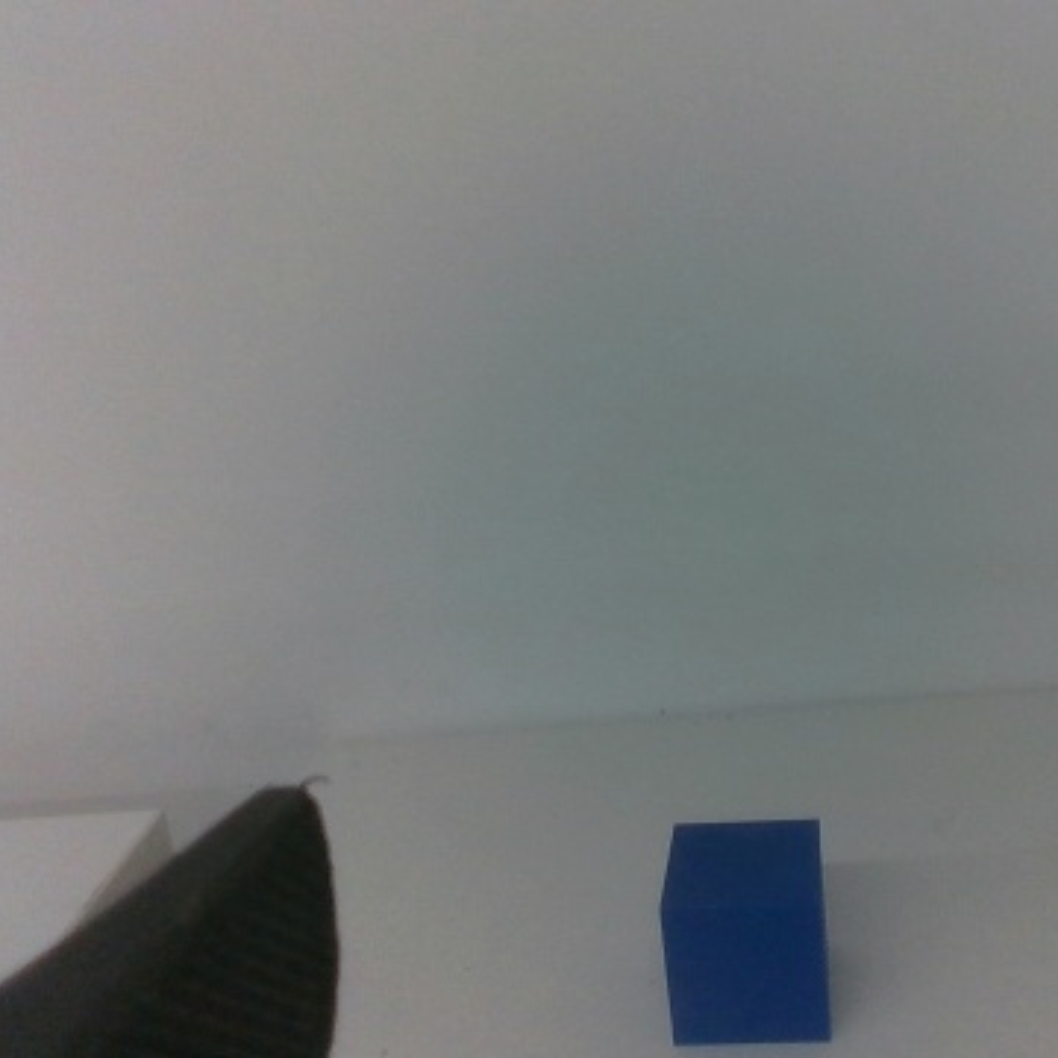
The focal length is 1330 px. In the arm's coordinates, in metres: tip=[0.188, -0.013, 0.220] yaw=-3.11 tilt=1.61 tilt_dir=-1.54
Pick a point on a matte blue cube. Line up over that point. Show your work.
Matte blue cube: at (745, 933)
Where the gripper would land: below the image
Gap right in the image: about 0.004 m
Gap up in the image: about 0.248 m
Image right, in the arm's axes = (cos(yaw), sin(yaw)) = (cos(-3.11), sin(-3.11)) = (-1.000, -0.032)
Image up, in the arm's axes = (-sin(yaw), cos(yaw)) = (0.032, -1.000)
Move = gap right * image right + gap up * image up = 0.004 * (-1.000, -0.032) + 0.248 * (0.032, -1.000) = (0.004, -0.248) m
Target = tip + move = (0.188, -0.013) + (0.004, -0.248) = (0.192, -0.261) m
Distance to move = sqrt(0.004^2 + (-0.248)^2) = 0.248 m
Lined up before the move (within 0.02 m)? 0.248 >= 0.02, so no
